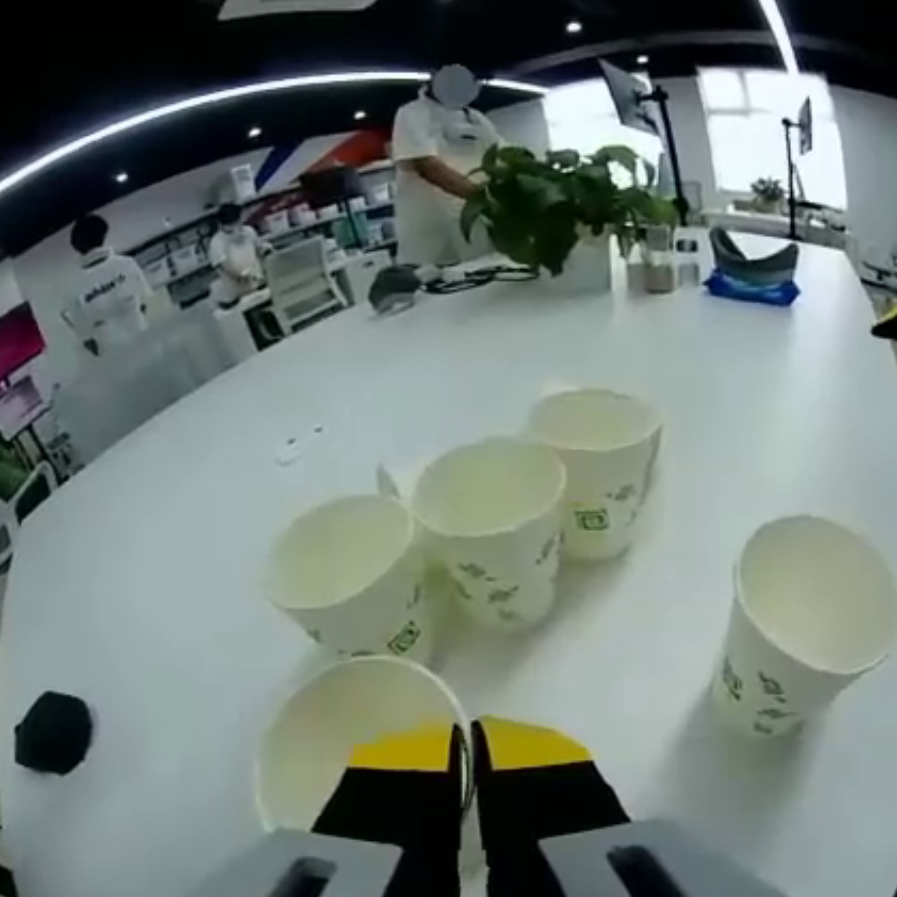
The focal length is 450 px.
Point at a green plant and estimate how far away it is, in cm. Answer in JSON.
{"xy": [533, 201], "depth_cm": 59.3}
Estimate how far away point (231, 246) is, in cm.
298.1
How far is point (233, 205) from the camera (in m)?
2.845
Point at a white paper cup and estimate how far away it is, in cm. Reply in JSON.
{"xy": [486, 499], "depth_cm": 21.8}
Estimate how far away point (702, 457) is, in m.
0.321
